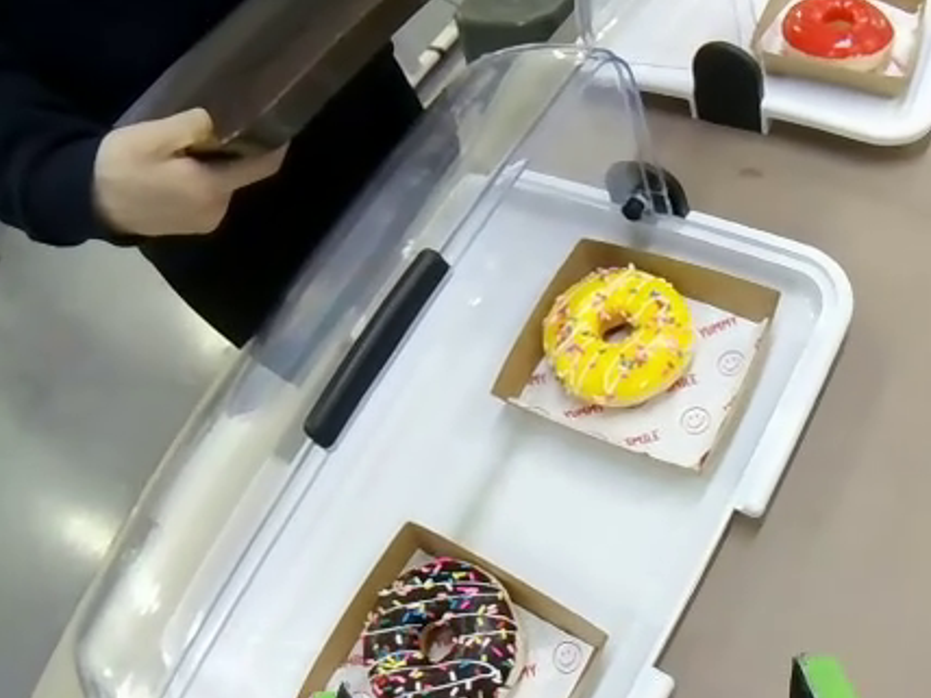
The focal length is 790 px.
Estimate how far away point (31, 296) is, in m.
2.18
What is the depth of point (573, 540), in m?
0.46
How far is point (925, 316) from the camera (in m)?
0.47
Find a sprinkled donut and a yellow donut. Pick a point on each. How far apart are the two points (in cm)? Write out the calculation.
Sprinkled donut: pixel (442, 603), depth: about 42.3 cm
Yellow donut: pixel (623, 372), depth: about 46.1 cm
Gap across the image: about 16.5 cm
Depth gap = 46.1 - 42.3 = 3.8 cm
Straight-line distance = sqrt(gap across the image^2 + depth gap^2) = sqrt(16.5^2 + 3.8^2) = 16.9 cm
